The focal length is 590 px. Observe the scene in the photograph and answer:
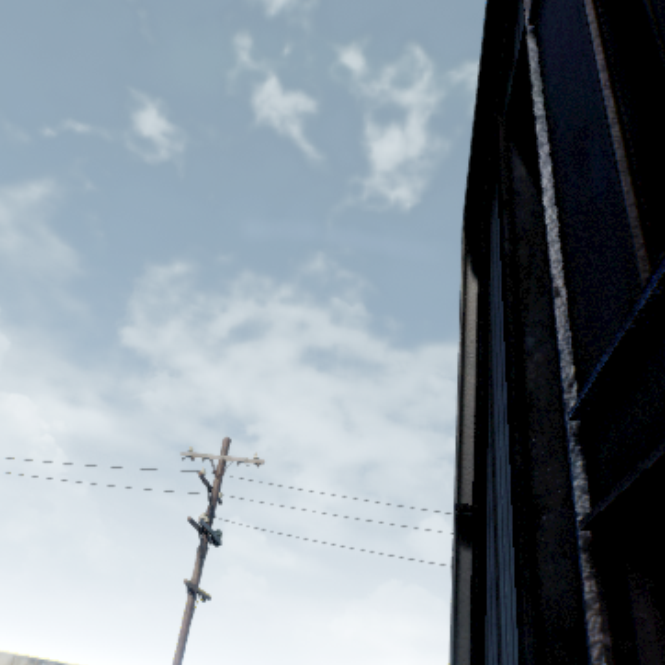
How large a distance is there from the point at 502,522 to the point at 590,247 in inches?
171

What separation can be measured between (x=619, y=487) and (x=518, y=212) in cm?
519

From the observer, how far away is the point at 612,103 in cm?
372

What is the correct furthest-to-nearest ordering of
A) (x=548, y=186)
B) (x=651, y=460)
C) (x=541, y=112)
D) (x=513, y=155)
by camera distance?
(x=513, y=155)
(x=541, y=112)
(x=548, y=186)
(x=651, y=460)

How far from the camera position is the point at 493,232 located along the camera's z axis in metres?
9.47

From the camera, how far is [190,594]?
13621mm

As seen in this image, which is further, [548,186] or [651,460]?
[548,186]

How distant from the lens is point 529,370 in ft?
20.8

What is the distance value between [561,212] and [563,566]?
9.96 ft

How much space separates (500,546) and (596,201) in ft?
15.7

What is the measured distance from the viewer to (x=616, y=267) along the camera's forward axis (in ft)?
11.2

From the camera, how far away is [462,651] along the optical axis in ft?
27.4

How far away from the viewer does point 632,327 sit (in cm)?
298

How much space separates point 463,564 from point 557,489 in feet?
11.9

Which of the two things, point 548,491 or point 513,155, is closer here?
point 548,491

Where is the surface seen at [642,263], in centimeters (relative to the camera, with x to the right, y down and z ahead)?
(153, -35, 306)

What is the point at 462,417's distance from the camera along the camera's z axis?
371 inches

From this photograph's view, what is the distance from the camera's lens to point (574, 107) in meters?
4.50

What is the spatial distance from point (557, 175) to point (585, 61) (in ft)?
2.88

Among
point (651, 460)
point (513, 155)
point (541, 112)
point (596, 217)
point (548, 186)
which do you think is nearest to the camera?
point (651, 460)

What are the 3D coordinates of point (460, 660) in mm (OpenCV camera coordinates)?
(1737, 4524, 8317)

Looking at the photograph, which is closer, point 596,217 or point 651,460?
point 651,460

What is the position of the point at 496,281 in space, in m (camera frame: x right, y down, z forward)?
(2.37, -0.75, 8.78)
